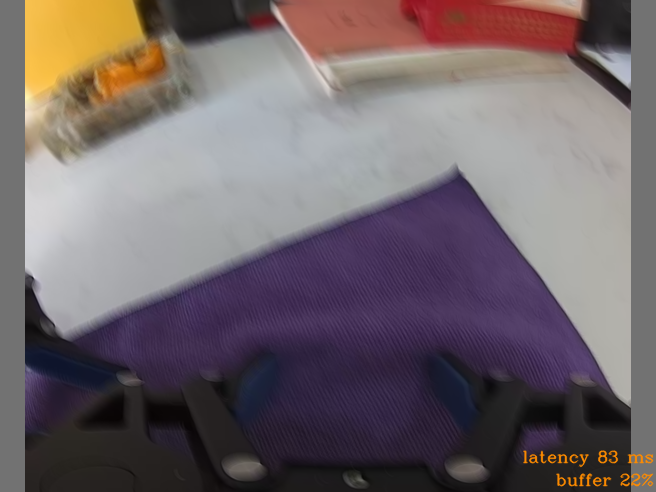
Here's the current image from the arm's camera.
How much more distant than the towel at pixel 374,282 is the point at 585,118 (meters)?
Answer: 0.087 m
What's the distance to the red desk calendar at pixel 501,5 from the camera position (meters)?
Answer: 0.252 m
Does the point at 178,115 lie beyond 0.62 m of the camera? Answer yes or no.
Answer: no
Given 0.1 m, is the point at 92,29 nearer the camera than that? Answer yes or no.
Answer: no
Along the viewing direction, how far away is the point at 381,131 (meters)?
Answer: 0.255 m
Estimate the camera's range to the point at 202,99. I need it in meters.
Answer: 0.298 m
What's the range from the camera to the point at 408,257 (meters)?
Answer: 0.190 m
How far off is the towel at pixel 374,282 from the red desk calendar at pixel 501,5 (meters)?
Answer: 0.268 m
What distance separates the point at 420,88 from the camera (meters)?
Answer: 0.288 m
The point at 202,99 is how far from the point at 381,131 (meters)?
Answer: 0.160 m
